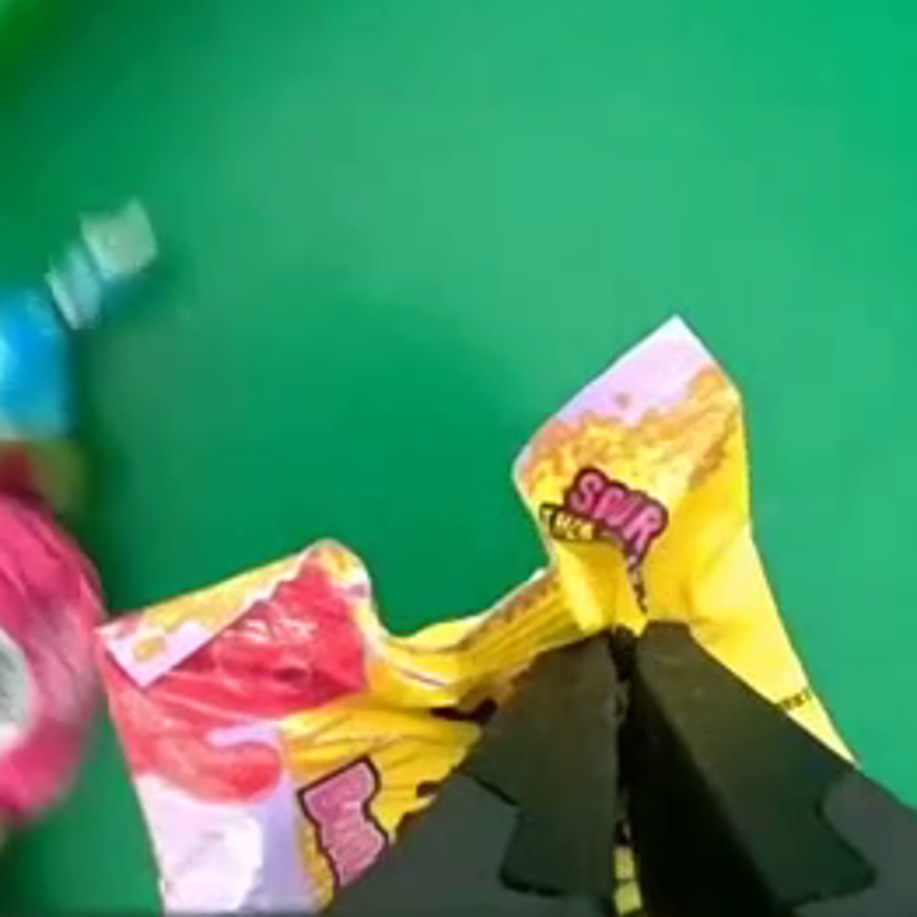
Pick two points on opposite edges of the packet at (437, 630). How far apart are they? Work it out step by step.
Actual span ≈ 6.0 cm
Edge pixels: (115, 724), (751, 539)
Span in the image = sqrt((751 - 115)^2 + (724 - 539)^2) = 662 px
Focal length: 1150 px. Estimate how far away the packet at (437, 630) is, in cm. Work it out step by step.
Distance = focal length * actual span / span in the image = 1150 * 6.0 / 662 = 10.4 cm
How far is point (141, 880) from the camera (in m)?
0.172
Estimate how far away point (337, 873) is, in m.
0.100
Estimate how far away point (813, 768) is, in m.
0.076
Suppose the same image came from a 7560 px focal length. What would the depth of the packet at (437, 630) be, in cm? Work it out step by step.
Distance = focal length * actual span / span in the image = 7560 * 6.0 / 662 = 68.5 cm
